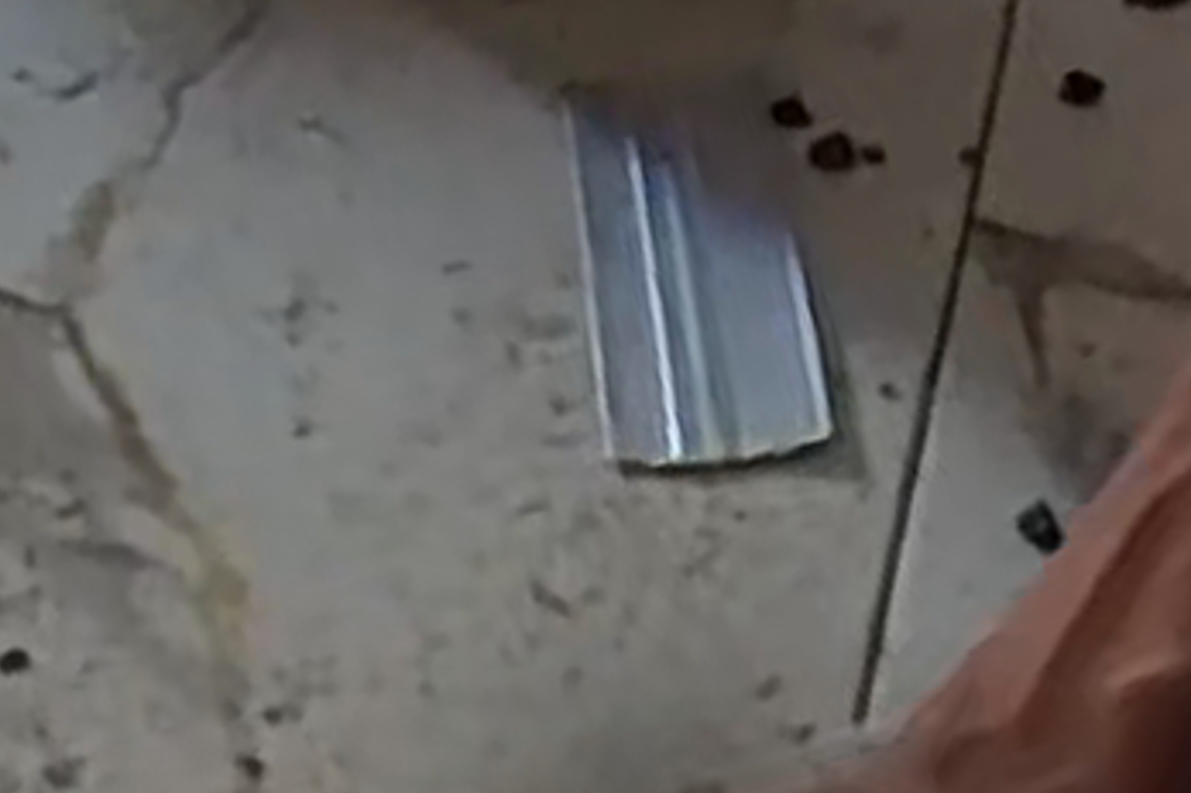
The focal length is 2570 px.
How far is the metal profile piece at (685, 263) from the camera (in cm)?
67.9
